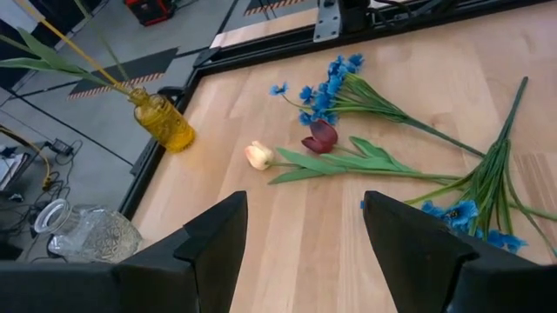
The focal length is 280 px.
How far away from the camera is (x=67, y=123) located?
2.842 meters

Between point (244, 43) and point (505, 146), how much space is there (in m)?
0.541

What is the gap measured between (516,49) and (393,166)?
25.7 centimetres

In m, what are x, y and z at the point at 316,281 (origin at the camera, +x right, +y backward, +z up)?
(0.039, -0.307, -0.133)

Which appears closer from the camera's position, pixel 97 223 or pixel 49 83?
pixel 97 223

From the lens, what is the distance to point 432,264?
6.7cm

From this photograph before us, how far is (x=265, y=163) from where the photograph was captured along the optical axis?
0.416m

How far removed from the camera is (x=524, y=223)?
0.270 meters

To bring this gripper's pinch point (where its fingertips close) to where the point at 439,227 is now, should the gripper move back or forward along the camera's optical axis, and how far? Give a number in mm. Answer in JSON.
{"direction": "back", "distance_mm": 36}

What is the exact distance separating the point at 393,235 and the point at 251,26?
74.0 cm

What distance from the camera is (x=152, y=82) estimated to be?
271.3cm

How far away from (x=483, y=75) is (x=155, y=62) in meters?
3.182

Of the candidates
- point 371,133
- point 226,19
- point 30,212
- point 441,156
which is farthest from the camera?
point 226,19

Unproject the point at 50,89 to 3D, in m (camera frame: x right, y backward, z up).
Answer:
(-3.015, -3.647, 0.906)

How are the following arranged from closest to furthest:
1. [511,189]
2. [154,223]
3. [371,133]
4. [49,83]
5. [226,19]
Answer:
1. [511,189]
2. [371,133]
3. [154,223]
4. [226,19]
5. [49,83]

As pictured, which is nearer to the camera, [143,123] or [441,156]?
[441,156]

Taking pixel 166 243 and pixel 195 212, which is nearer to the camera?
pixel 166 243

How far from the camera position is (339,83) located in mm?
435

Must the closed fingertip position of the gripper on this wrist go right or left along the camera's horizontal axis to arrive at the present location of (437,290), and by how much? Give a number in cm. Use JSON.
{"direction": "right", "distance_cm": 2.6}

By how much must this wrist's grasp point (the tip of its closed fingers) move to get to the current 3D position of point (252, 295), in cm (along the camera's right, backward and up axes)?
(-4.2, -21.3, -13.7)

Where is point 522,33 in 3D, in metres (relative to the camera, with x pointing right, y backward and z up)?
(0.351, -0.406, 0.183)

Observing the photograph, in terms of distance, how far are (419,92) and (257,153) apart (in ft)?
0.833

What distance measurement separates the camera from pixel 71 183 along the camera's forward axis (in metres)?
2.179

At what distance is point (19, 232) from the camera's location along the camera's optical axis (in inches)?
79.26

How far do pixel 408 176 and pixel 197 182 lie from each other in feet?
1.044

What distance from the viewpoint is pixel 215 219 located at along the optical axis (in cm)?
7.9

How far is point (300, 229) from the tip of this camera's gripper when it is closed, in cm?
25.1
